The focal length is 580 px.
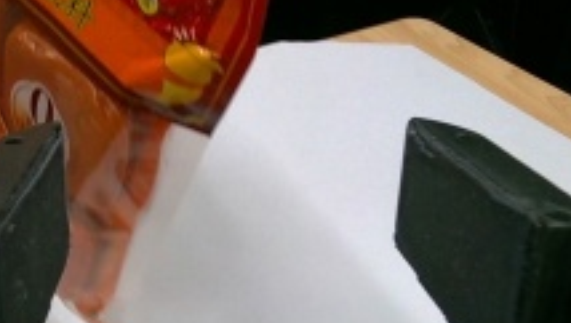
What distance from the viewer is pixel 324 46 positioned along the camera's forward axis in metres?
0.58

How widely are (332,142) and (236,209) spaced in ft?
0.34

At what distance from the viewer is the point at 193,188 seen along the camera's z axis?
0.41 metres

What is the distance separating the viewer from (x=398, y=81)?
53.2cm

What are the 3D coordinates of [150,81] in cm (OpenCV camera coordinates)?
(-3.9, -2.3, 16.4)

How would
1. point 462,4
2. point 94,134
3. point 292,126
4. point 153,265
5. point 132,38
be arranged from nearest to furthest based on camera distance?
1. point 132,38
2. point 94,134
3. point 153,265
4. point 292,126
5. point 462,4

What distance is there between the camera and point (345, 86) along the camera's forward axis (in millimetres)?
524

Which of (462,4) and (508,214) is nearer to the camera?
(508,214)

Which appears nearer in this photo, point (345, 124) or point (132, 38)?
point (132, 38)

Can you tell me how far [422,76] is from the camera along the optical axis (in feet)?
1.76

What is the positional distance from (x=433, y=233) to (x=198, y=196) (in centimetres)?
32.0

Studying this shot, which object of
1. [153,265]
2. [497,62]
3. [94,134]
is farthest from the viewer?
[497,62]

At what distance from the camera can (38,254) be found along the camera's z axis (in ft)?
0.27

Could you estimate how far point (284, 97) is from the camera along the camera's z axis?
509 mm

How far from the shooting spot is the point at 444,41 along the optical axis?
0.62 m

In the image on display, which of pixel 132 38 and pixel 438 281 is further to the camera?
pixel 132 38

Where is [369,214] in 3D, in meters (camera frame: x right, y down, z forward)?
(0.053, 0.034, 0.397)

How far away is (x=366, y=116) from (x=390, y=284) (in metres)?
0.17

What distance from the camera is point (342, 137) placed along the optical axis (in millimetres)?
464

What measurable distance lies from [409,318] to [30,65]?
239 millimetres

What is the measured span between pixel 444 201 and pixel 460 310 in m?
0.02

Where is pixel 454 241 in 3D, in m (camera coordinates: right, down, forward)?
(0.024, 0.011, 0.091)

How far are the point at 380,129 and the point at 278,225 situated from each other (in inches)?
5.28
